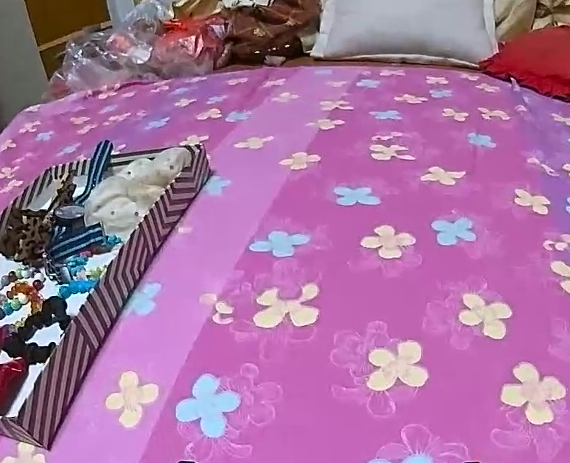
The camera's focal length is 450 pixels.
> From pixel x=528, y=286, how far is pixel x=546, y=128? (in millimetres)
About 342mm
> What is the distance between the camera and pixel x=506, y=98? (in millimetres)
About 620mm
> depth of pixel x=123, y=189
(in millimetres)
About 417mm
